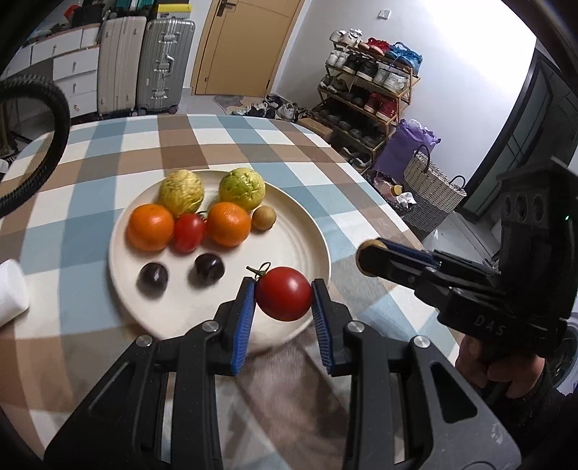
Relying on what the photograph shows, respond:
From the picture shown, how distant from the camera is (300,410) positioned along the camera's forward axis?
0.408 feet

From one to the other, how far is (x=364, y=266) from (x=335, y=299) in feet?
0.276

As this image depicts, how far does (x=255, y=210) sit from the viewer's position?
0.744ft

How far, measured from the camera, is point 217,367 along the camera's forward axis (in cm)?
6.5

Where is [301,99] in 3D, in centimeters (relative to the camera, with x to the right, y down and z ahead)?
(18.4, -127.4, 197.5)

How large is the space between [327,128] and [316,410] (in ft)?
5.395

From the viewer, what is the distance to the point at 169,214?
173 mm

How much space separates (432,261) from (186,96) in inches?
89.23

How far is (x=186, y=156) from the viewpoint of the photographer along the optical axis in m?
0.294

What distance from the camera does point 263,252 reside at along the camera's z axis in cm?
21.7

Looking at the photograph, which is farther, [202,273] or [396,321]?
[396,321]

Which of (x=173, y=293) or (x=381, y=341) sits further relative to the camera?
(x=173, y=293)

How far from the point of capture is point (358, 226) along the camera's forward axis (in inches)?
12.08

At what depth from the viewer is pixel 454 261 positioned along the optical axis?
0.146 m

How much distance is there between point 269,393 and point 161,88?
1692 millimetres

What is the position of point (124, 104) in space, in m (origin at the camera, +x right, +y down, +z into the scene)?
(-1.092, -0.836, 1.054)

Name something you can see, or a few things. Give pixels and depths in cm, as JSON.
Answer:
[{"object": "small red tomato", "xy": [188, 237], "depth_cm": 17.6}, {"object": "small brown fruit", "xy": [263, 218], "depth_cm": 22.3}, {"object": "plate", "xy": [318, 231], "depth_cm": 22.7}]

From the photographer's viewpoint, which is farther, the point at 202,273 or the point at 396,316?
the point at 396,316
